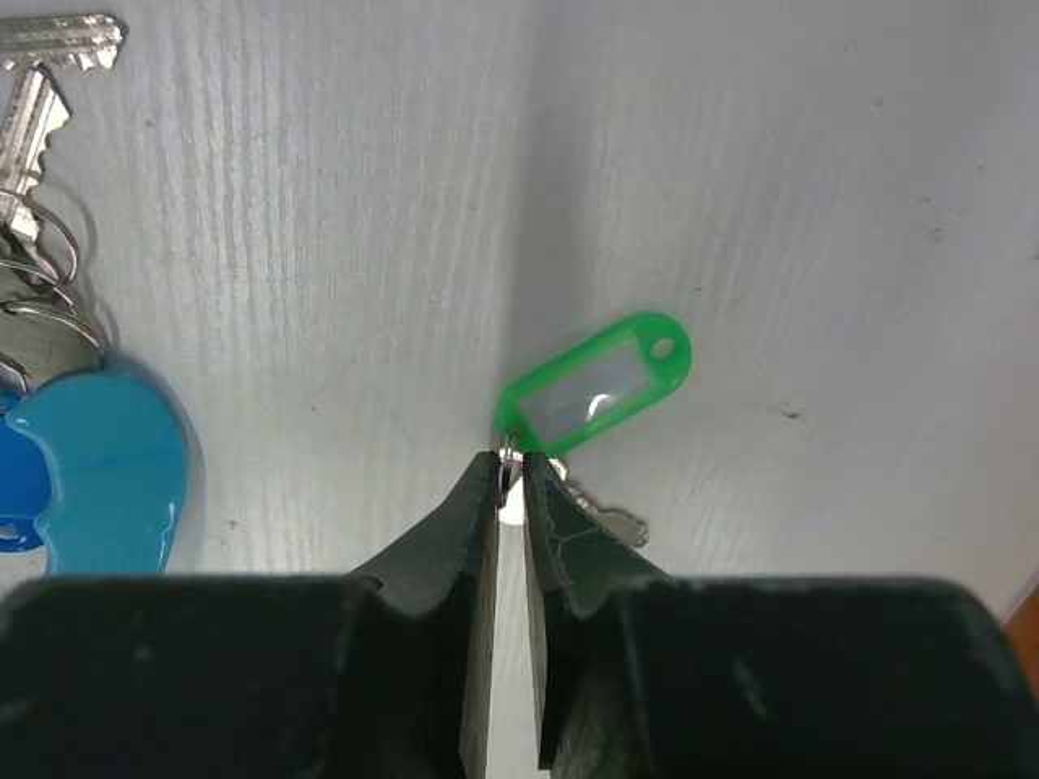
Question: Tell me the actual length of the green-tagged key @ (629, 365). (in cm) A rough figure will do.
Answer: around 5 cm

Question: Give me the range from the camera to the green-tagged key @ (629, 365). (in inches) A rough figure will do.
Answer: Close to 6 in.

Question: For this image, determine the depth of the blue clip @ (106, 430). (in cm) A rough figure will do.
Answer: Somewhere near 14 cm.

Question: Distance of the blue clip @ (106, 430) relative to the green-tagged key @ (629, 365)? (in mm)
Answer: Around 116 mm.

